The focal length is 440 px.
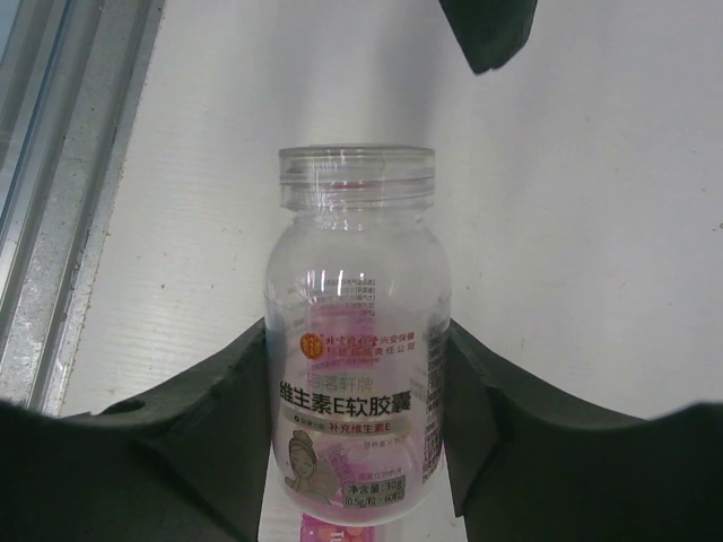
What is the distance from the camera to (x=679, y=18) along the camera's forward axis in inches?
13.35

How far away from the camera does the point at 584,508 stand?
5.5 cm

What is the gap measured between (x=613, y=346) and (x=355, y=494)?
0.24 m

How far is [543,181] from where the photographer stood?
302 mm

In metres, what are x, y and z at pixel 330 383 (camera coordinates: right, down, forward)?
(-0.008, 0.025, 0.102)

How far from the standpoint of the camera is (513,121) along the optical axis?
30.8cm

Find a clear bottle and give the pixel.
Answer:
(356,339)

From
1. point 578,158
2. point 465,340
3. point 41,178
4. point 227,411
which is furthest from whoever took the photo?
point 578,158

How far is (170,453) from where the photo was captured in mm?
62

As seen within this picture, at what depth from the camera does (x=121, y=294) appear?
0.26m

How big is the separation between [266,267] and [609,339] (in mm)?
228

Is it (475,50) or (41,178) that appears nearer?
(475,50)

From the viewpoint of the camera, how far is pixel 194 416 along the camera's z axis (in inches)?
2.83

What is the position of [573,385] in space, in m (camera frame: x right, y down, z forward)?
(0.135, 0.072, 0.280)

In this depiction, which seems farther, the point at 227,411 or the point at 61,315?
the point at 61,315

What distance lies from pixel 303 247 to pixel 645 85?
0.34 m

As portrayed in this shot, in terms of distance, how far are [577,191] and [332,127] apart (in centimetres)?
17.5

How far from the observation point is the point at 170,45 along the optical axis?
0.950ft
